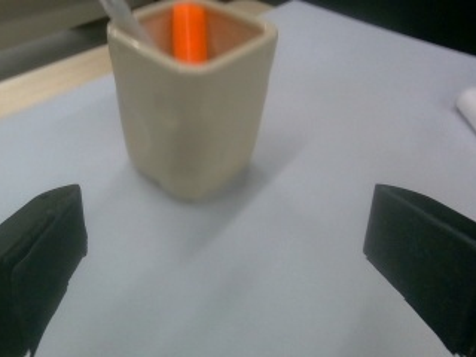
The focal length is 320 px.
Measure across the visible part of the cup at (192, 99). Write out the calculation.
Real size ≈ 9.4 cm
Edges: (116, 83), (260, 113)
Size in the image = √((260 − 116)² + (113 − 83)²) = 147 px
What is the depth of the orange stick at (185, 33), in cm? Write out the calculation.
Real size ≈ 2.2 cm
Edges: (173, 33), (206, 33)
Size in the image = 206 − 173 = 33 px
Depth = focal length × real size / size in the image = 320 × 2.2 / 33 = 21.3 cm
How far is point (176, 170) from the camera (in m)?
0.207
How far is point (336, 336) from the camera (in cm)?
17.5
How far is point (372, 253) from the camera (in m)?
0.091
